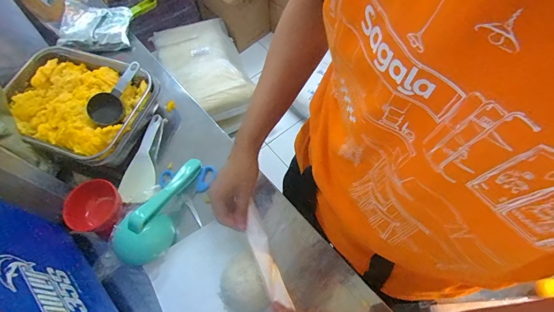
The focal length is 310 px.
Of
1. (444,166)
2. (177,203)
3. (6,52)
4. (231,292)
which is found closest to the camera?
(444,166)

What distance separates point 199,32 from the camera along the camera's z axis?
5.432 ft

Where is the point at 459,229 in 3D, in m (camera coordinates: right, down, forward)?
(0.129, 0.052, 0.219)

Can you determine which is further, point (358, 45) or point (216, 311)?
point (216, 311)

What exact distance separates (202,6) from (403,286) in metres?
1.770

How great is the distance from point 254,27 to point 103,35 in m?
1.231

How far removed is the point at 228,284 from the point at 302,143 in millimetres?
259

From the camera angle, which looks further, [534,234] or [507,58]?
[534,234]

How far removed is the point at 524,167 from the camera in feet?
0.503

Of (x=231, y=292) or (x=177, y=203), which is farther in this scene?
(x=177, y=203)

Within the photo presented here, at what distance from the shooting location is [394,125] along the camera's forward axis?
0.228 m

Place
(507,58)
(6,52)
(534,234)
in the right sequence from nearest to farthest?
1. (507,58)
2. (534,234)
3. (6,52)

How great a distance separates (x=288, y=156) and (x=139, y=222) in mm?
440

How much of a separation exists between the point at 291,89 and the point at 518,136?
1.160ft

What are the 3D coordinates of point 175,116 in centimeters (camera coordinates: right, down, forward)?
(-23.1, -9.1, 70.3)

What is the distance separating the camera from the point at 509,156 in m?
0.157

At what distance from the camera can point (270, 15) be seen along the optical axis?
6.043ft

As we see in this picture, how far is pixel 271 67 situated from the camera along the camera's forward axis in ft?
1.505

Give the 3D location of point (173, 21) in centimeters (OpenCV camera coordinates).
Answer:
(-58.5, -75.8, 174.8)

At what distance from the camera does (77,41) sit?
756mm

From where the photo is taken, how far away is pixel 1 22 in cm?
79.1

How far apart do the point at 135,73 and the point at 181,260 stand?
0.383m

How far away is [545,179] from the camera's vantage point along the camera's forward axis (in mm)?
147
